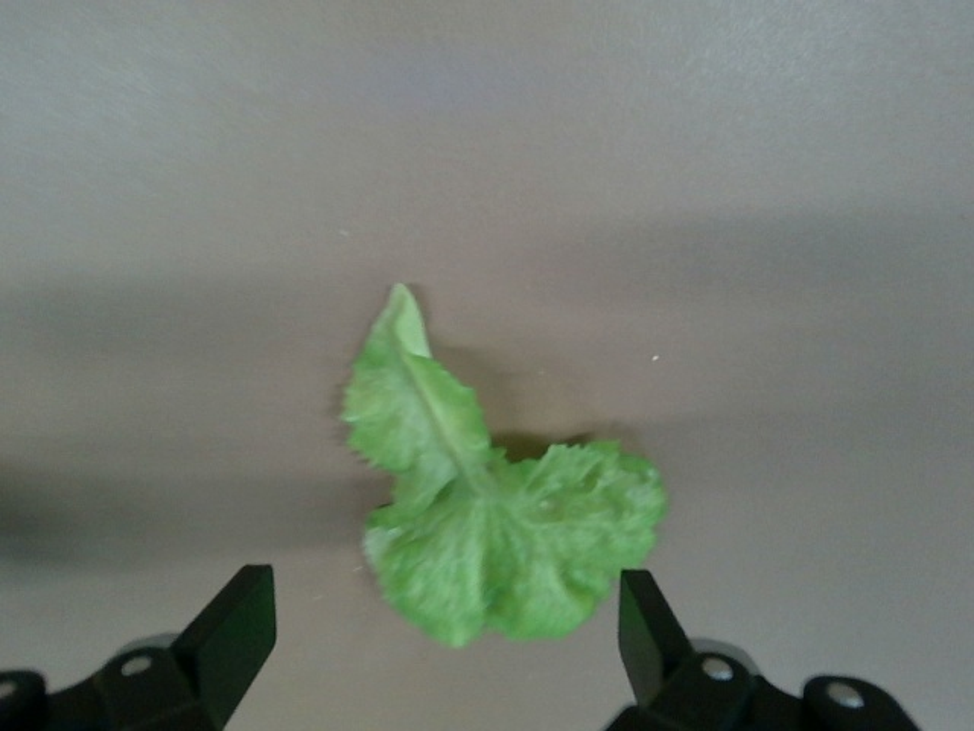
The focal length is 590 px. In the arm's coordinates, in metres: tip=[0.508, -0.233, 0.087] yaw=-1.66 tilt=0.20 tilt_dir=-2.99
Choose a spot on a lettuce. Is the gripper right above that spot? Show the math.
Lettuce: at (489, 527)
Spot straight below the gripper: (452, 464)
Gap right in the image ≈ 0.015 m
Gap up in the image ≈ -0.033 m
Image right, in the arm's axes = (cos(yaw), sin(yaw)) = (cos(-1.66), sin(-1.66)) = (-0.089, -0.996)
Image up, in the arm's axes = (-sin(yaw), cos(yaw)) = (0.996, -0.089)
Move = gap right * image right + gap up * image up = 0.015 * (-0.089, -0.996) + (-0.033) * (0.996, -0.089) = (-0.034, -0.012) m
Target = tip + move = (0.508, -0.233) + (-0.034, -0.012) = (0.474, -0.245) m
Distance to move = sqrt((-0.034)^2 + (-0.012)^2) = 0.036 m
Lined up (within 0.02 m)? 0.036 >= 0.02, so no
